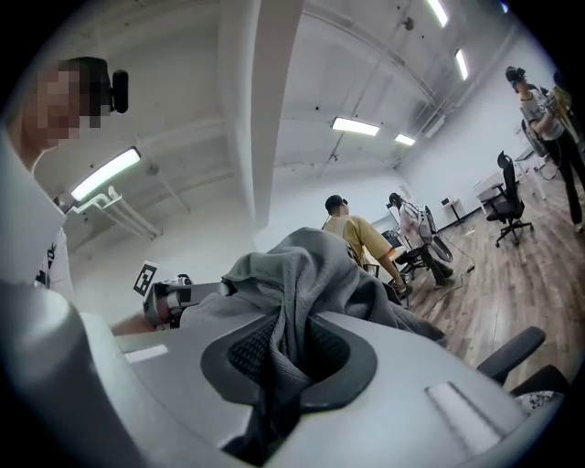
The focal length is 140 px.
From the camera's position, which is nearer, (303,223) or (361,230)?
(361,230)

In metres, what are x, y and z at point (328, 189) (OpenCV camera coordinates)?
(0.888, -1.161, 3.240)

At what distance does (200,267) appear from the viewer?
83.03 inches

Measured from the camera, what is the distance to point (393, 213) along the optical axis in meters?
3.144

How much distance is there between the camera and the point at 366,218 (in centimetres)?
320.6

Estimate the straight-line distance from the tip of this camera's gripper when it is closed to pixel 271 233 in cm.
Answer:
227.7

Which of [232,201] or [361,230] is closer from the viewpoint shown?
[361,230]

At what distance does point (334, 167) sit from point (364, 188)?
1.056 metres

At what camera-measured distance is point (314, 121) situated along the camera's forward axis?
84.21 inches

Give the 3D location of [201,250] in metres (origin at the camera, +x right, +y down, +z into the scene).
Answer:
(-1.628, 0.254, 2.200)

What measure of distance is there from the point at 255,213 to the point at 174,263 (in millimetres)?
1816

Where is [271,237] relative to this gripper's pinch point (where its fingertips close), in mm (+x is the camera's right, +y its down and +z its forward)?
(-361, -44, 2220)

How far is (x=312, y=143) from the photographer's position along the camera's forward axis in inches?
102.33

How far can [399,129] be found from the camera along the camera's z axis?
288.5 cm

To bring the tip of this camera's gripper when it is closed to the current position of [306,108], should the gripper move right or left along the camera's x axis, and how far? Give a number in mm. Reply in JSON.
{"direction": "right", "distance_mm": 249}

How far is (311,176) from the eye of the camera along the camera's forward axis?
128.96 inches

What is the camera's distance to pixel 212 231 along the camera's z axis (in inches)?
92.72

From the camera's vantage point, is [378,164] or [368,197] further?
[378,164]

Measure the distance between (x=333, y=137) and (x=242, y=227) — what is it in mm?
2755

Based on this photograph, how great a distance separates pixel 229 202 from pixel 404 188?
5.670m

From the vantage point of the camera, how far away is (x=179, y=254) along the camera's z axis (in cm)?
209.2

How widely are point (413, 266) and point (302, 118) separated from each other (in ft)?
12.433

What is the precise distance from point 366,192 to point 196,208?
13.969ft

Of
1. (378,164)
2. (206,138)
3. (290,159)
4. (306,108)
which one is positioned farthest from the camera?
(378,164)

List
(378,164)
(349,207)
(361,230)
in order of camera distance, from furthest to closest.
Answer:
(378,164)
(349,207)
(361,230)

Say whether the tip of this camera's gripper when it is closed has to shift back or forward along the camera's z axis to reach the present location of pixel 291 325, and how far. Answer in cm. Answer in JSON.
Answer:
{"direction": "back", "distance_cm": 2.2}

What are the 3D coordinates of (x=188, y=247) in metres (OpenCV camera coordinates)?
(-1.899, 0.193, 2.171)
